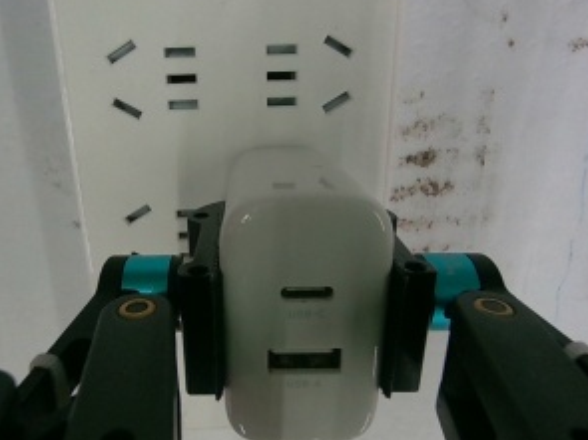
(1) Which object has the greater depth, the point at <4, 295> or the point at <461, 277>?
Solution: The point at <4, 295>.
(2) Give an estimate of the distance between the point at <2, 249> and the point at <303, 429>.
Solution: 12.0 centimetres.
(3) i need the depth for the point at <2, 249>
Solution: 14.0 centimetres.
(4) What's the camera depth reading for the point at <353, 134>?
Solution: 11.8 centimetres.
